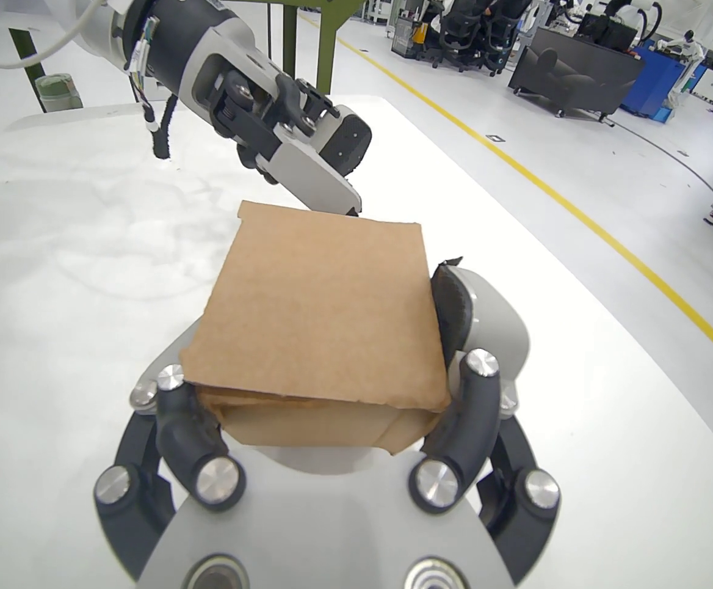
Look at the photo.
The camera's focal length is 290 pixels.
The spot at pixel x=212, y=7 sits 13.0 cm from the camera.
The camera sees the spot at pixel x=575, y=389 at a depth of 20.3 cm.
The direct distance between the spot at pixel x=130, y=362 and the spot at pixel x=212, y=7 works out to 20.7 cm.
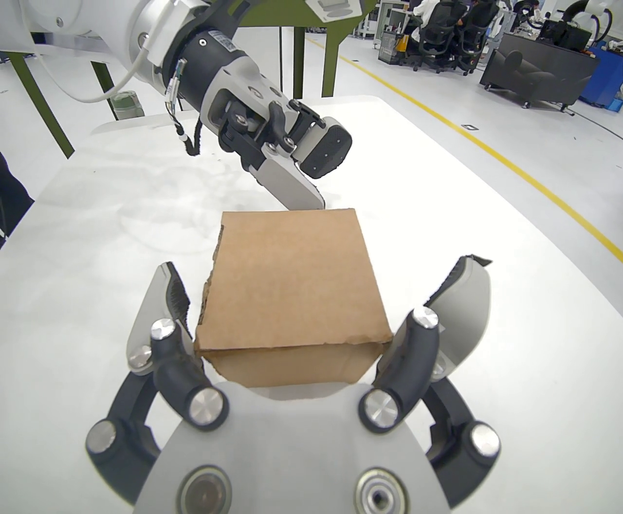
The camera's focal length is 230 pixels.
The spot at pixel x=113, y=435 sits 6.0 cm from the camera.
The camera sees the spot at pixel x=538, y=299 at a depth of 18.1 cm.
The direct distance between the spot at pixel x=522, y=80 and the spot at pixel x=476, y=286 works out to 387.0 cm.
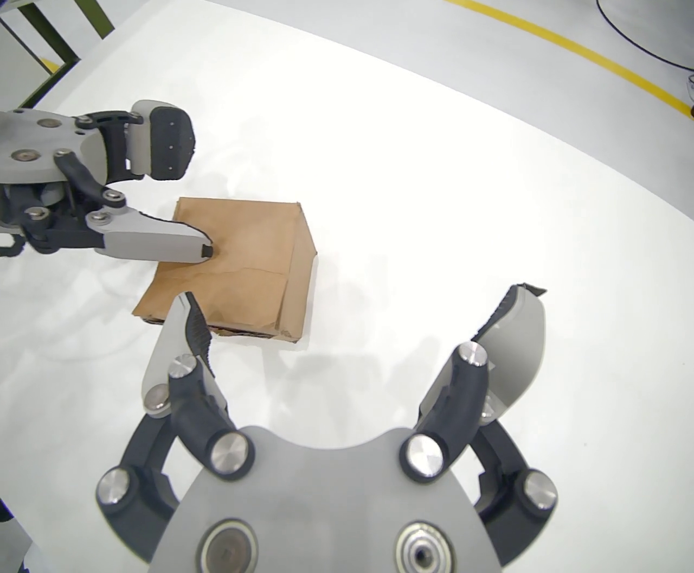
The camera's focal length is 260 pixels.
The spot at pixel x=481, y=30 sits 113.9 cm from the camera.
The camera sees the spot at pixel x=276, y=54 at a depth of 29.8 cm.
The direct distance between the spot at pixel x=481, y=30 and the spot at pixel x=209, y=63 works out to 153.1 cm.
